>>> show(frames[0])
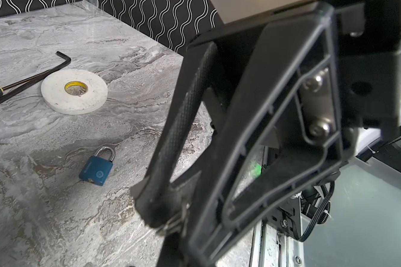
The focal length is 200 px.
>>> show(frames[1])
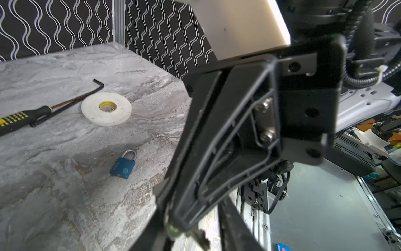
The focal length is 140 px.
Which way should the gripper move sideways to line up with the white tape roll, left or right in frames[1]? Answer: Left.
